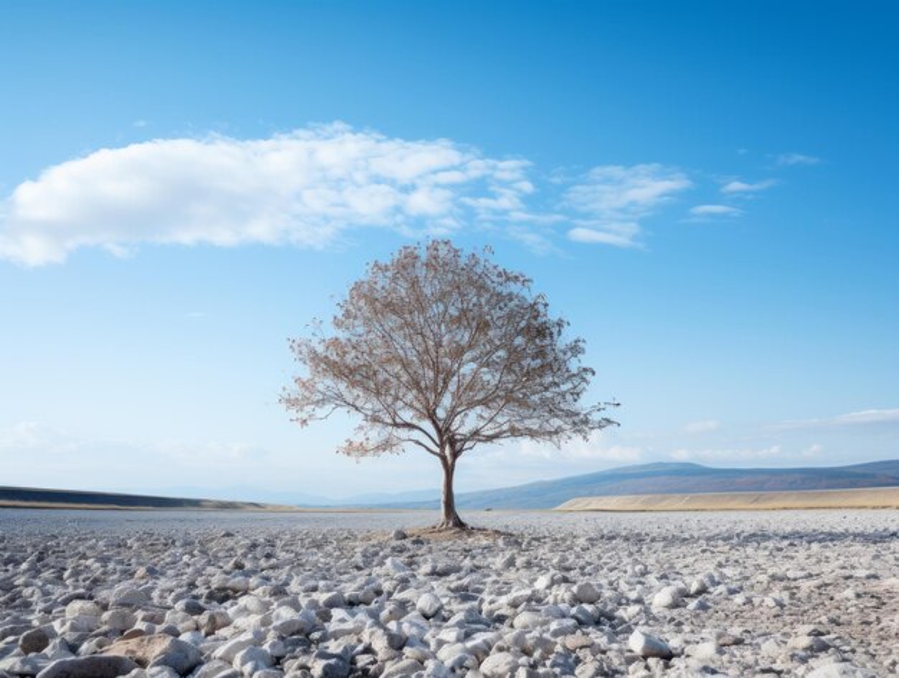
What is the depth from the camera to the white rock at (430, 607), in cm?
765.2
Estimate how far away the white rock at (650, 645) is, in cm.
595.3
